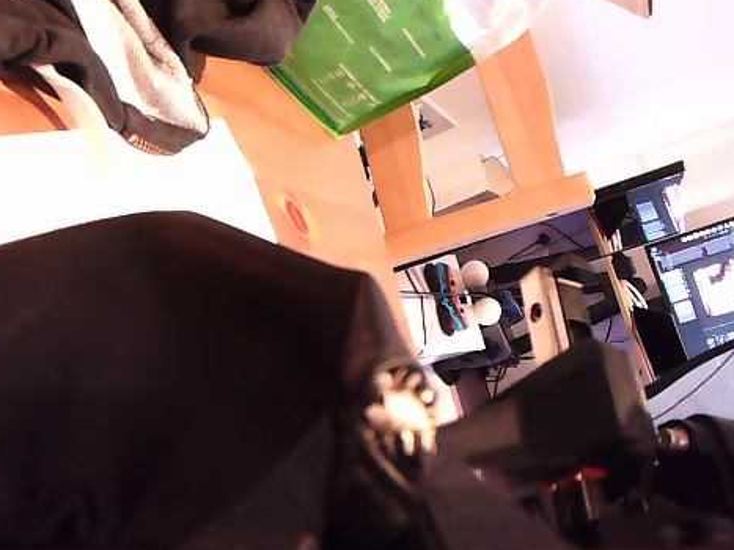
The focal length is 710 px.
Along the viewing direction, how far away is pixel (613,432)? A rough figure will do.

About 0.17 m.

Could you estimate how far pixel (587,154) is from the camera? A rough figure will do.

About 2.14 m.

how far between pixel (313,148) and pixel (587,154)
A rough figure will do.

About 1.76 m.

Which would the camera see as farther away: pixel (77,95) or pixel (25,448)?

Pixel (77,95).

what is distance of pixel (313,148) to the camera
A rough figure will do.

About 0.54 m.

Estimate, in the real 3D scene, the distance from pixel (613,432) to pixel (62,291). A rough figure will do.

About 0.14 m.

